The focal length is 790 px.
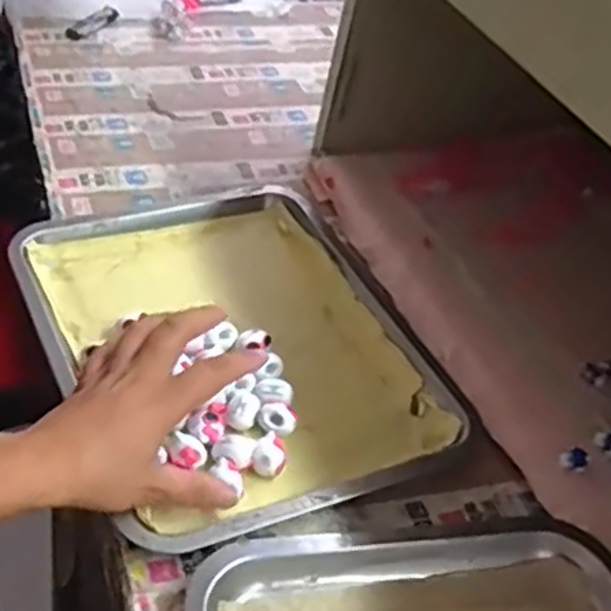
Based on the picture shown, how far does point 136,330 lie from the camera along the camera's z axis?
481mm

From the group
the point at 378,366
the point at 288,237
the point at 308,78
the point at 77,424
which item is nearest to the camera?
the point at 77,424

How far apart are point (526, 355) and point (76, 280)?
349 millimetres

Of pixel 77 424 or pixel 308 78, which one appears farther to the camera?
pixel 308 78

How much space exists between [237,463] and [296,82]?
548mm

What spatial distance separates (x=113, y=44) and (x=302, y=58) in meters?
0.220

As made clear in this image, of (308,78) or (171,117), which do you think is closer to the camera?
(171,117)

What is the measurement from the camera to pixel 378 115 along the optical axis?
771mm

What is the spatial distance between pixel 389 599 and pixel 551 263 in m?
0.382

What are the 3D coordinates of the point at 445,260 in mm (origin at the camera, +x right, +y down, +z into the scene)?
(116, -36, 691)

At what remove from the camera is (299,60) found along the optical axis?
3.114 ft

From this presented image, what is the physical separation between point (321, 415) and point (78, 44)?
1.878ft

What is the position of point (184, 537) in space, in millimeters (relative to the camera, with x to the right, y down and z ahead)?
(-70, 135, 444)

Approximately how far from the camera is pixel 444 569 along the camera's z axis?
0.468 metres

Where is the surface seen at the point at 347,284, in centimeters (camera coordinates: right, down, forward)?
(3.2, -1.6, 64.0)

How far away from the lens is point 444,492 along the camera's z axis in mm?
520

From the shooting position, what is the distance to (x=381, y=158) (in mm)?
800

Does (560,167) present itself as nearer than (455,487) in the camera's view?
No

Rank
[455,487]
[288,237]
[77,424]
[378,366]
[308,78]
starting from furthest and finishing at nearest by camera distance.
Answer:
[308,78], [288,237], [378,366], [455,487], [77,424]

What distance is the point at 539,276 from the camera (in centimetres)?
70.7

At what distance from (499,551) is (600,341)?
23.6 centimetres

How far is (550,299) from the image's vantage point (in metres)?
0.683

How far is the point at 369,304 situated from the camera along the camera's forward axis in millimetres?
630
